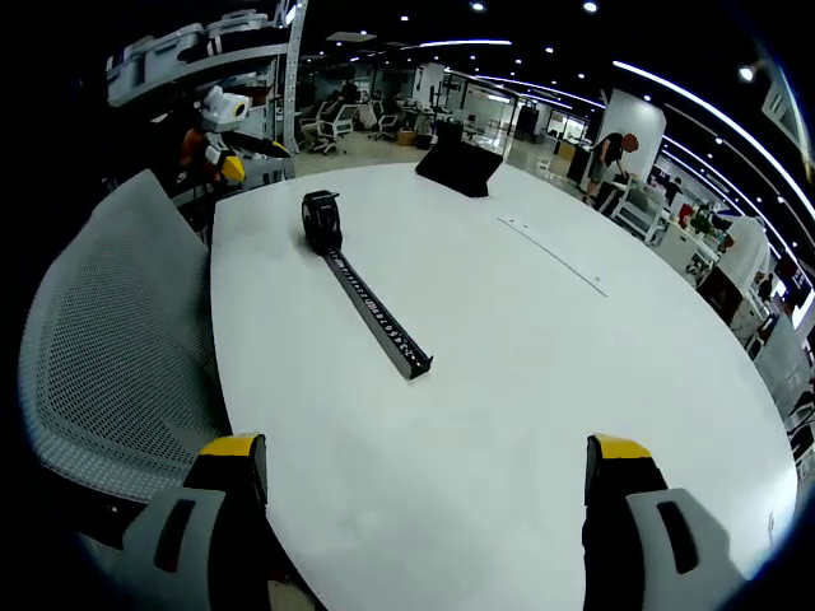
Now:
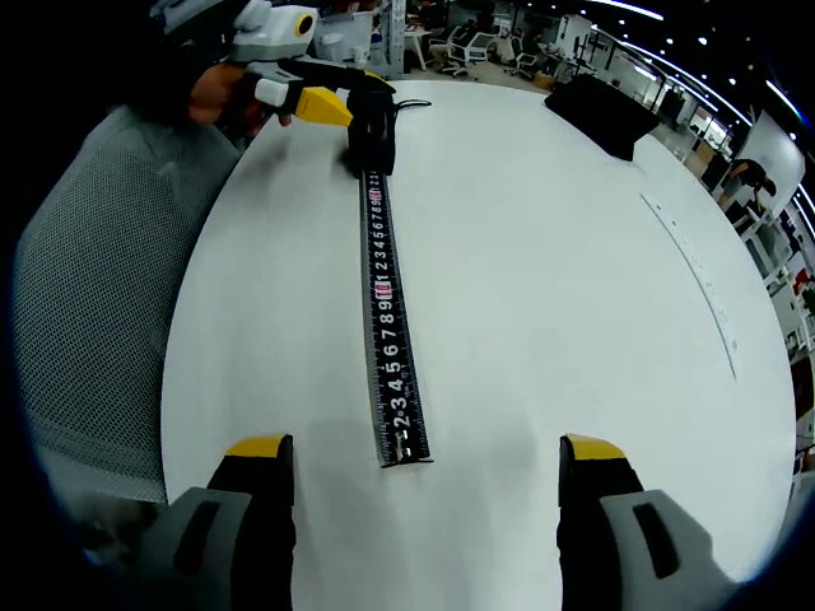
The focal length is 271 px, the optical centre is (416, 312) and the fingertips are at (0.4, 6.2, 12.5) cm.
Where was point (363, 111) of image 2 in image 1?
[313, 212]
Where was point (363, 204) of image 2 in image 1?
[337, 272]
